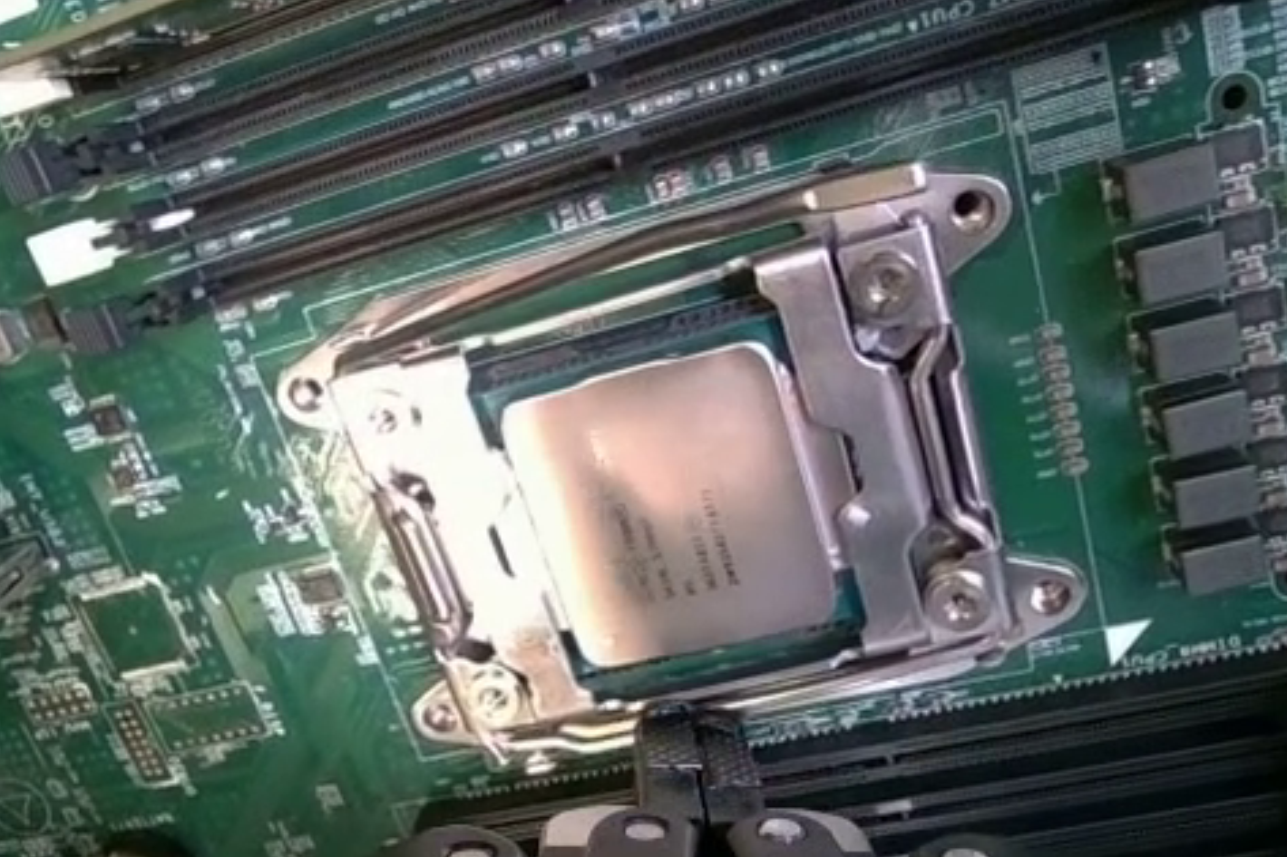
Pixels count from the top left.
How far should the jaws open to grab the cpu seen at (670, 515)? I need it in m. ~0.039 meters
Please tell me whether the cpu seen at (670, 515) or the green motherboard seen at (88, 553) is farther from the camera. the green motherboard
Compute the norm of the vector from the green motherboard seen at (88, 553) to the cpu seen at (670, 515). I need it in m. ~0.096 meters
